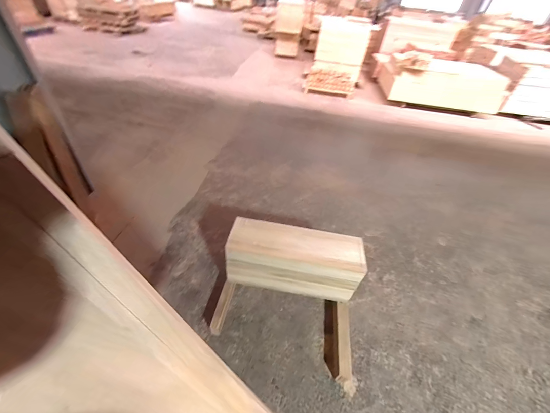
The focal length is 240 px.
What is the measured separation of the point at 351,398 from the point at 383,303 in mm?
570

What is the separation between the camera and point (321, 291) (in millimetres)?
1345

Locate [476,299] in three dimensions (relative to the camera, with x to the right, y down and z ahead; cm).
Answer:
(131.4, 60.5, 157.8)

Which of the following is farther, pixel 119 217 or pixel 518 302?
pixel 119 217

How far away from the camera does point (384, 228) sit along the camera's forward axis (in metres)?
2.09

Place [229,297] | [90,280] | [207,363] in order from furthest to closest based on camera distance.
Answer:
[229,297] > [207,363] > [90,280]

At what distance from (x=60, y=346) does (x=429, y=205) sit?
8.620ft

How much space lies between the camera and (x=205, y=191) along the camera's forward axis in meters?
2.23

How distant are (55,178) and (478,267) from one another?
3.26 metres

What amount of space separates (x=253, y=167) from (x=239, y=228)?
1430 millimetres

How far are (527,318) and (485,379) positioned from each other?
0.56 metres

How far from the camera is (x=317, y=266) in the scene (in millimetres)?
1272

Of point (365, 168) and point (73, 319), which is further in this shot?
point (365, 168)

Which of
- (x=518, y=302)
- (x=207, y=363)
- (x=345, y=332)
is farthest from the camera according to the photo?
(x=518, y=302)

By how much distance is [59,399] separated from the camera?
0.864 feet

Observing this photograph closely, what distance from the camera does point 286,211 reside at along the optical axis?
2.12 m

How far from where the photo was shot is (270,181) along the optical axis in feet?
8.09

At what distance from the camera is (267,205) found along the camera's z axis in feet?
7.19

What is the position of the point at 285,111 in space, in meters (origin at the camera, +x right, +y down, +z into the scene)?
(0.115, -1.063, 2.723)

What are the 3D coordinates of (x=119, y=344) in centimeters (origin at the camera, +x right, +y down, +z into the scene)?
(-17.8, 15.7, 27.7)

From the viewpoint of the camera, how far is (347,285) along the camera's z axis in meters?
1.28

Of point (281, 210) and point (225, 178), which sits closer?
point (281, 210)

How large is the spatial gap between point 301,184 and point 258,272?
1322 millimetres
